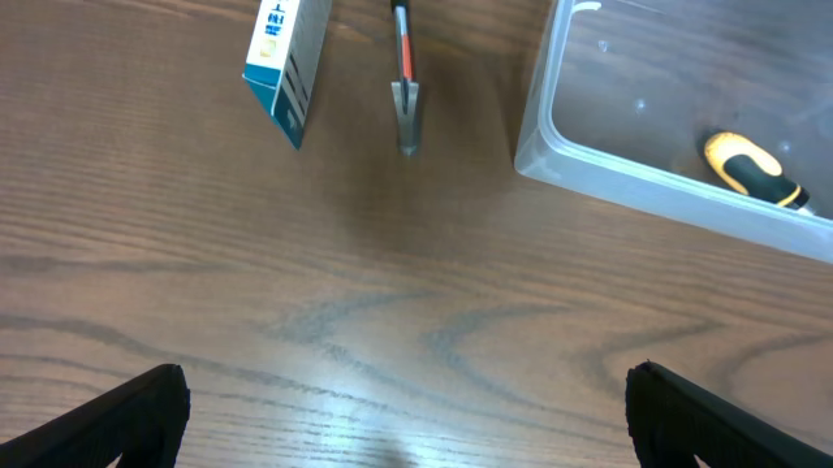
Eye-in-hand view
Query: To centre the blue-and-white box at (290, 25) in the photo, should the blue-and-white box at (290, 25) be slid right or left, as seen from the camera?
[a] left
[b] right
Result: b
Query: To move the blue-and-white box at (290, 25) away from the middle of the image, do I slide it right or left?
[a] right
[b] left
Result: b
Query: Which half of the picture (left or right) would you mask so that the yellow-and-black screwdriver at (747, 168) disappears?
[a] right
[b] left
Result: a
